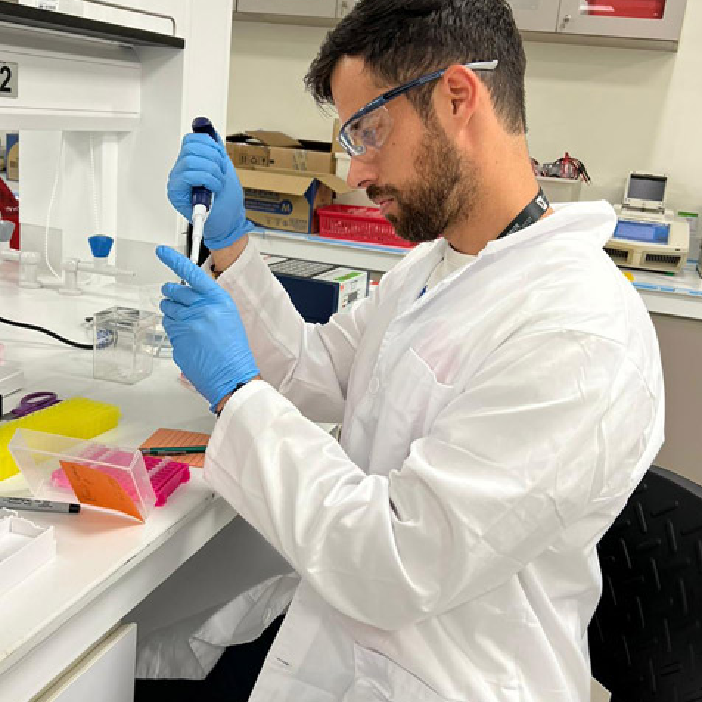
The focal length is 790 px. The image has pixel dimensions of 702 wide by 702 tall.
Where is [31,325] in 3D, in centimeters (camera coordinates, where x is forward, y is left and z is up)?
(145, 59, 5)

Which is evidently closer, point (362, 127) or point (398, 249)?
point (362, 127)

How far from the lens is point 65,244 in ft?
6.02

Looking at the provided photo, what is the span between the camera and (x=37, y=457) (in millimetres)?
892

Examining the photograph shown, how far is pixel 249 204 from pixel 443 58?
7.10 feet

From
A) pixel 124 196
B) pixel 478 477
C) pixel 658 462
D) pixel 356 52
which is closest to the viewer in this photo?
pixel 478 477

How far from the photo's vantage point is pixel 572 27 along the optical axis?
9.14 ft

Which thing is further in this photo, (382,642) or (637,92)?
(637,92)

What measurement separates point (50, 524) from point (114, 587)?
105mm

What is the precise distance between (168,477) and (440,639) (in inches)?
14.4

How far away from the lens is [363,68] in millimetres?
998

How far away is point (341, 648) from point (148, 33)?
3.79 feet

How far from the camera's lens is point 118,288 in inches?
69.6

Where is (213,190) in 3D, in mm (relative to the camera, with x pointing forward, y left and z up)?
(1247, 221, 256)

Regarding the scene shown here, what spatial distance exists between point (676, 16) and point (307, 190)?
4.66ft

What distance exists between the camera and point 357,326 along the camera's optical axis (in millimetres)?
1317

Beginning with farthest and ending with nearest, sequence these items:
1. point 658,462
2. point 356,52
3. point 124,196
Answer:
point 658,462
point 124,196
point 356,52

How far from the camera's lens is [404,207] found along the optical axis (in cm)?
103

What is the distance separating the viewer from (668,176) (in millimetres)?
3121

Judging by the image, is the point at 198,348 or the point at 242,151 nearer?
the point at 198,348

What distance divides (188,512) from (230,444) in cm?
10

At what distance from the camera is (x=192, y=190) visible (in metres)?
1.25

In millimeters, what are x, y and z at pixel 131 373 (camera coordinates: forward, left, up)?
(1300, 362, -37)
